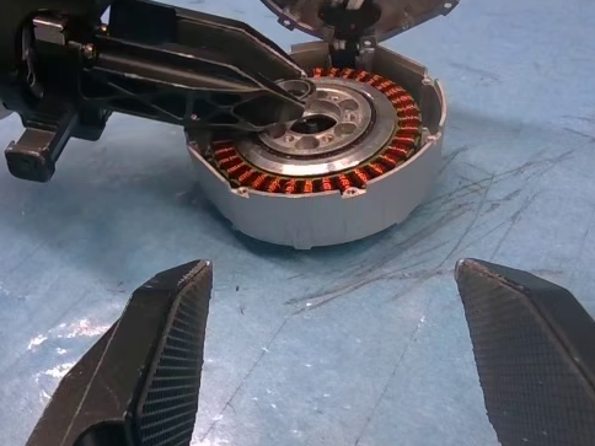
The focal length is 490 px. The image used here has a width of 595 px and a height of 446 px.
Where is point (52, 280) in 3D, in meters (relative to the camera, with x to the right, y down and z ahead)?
(-0.094, 0.022, 0.181)

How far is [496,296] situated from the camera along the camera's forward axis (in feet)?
0.299

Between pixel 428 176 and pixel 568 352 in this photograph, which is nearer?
pixel 568 352

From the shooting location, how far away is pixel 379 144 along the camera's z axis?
0.175 meters

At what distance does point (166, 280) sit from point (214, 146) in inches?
4.05

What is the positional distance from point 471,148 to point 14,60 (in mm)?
175

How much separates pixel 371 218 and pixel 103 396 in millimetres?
118

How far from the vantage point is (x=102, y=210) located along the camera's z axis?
204mm

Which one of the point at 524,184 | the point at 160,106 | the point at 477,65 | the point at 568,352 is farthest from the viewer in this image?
the point at 477,65

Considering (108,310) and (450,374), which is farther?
(108,310)

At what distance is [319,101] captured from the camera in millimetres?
193

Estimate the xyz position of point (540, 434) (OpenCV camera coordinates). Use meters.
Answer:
(0.037, 0.032, 0.075)

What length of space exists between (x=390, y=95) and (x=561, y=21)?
146mm

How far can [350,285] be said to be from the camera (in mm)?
170

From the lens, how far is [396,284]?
169 millimetres

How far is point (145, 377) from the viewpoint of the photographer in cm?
6.6

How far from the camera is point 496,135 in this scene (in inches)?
8.41

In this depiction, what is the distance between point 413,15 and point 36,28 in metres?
0.138

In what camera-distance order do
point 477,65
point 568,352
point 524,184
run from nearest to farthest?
1. point 568,352
2. point 524,184
3. point 477,65

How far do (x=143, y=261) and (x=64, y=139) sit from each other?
0.054m

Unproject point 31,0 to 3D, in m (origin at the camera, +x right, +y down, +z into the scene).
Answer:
(-0.079, -0.066, 0.140)

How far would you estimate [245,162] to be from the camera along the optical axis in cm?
17.7

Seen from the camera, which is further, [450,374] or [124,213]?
[124,213]
